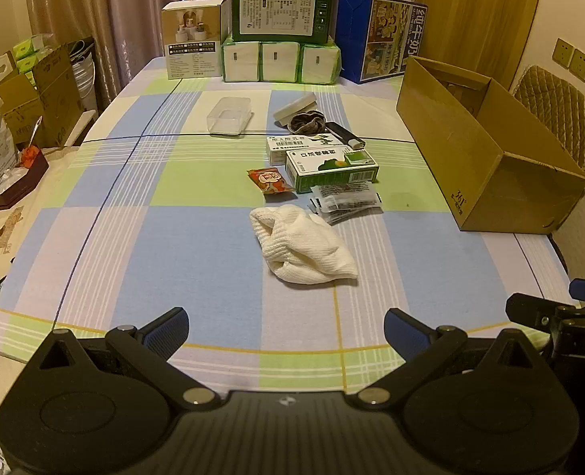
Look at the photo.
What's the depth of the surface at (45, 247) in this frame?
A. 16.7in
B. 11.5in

B. 11.5in

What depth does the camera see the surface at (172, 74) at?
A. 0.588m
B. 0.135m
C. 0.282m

A. 0.588m

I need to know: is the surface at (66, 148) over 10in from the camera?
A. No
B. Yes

B. Yes

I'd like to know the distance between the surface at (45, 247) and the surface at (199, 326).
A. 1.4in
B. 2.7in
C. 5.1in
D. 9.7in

D. 9.7in

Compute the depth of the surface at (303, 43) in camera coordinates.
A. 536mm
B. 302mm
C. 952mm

A. 536mm

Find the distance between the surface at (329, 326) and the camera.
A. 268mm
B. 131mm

A. 268mm

